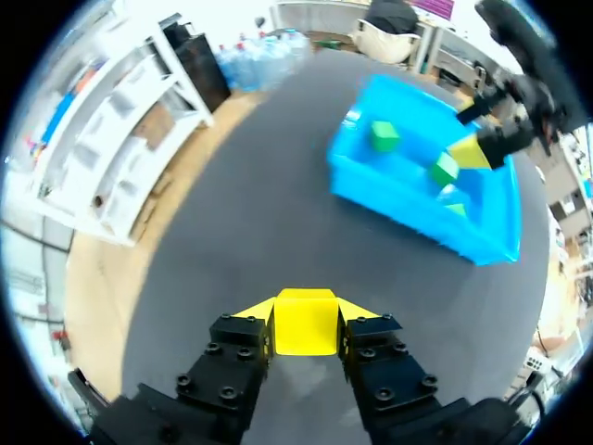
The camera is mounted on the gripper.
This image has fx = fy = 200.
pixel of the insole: Insole not found.
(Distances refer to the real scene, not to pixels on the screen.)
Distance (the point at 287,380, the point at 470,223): 247 mm.
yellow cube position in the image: 305,321
